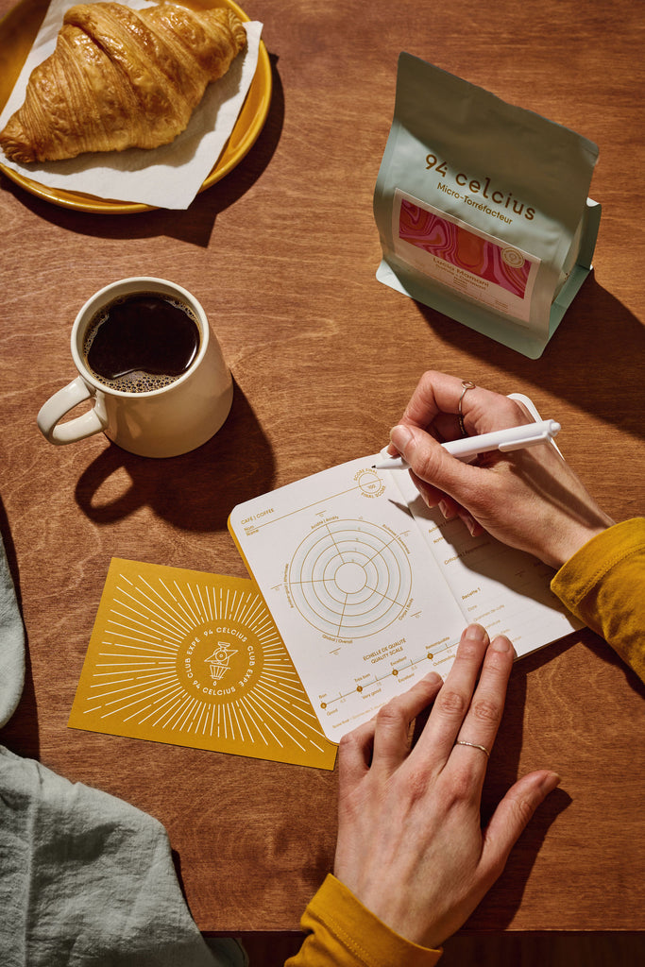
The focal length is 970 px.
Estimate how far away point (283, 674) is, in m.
0.565
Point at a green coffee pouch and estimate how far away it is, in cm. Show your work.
Position in the image: (484, 207)
Endpoints: (406, 53), (546, 344)
Size in pixels = √((546 − 406)² + (344 − 53)²) = 323 px
True size ≈ 18.8 cm
Distance = focal length × true size ÷ size in pixels = 970 × 18.8 ÷ 323 = 56.5 cm
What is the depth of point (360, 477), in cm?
60.4
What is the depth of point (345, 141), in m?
0.685
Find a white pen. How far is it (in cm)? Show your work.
Position in the image: (488, 443)
Endpoints: (374, 466), (560, 428)
Size in pixels = √((560 − 374)² + (466 − 428)²) = 190 px
True size ≈ 10.8 cm
Distance = focal length × true size ÷ size in pixels = 970 × 10.8 ÷ 190 = 55.1 cm
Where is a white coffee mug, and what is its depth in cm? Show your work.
Position in the image: (150, 409)
Endpoints: (40, 411), (229, 372)
Size in pixels = √((229 − 40)² + (411 − 372)²) = 193 px
True size ≈ 11.1 cm
Distance = focal length × true size ÷ size in pixels = 970 × 11.1 ÷ 193 = 55.8 cm
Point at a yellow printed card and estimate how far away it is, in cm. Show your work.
Position in the image: (195, 669)
Endpoints: (96, 616), (334, 746)
Size in pixels = √((334 − 96)² + (746 − 616)²) = 271 px
True size ≈ 15.8 cm
Distance = focal length × true size ÷ size in pixels = 970 × 15.8 ÷ 271 = 56.6 cm
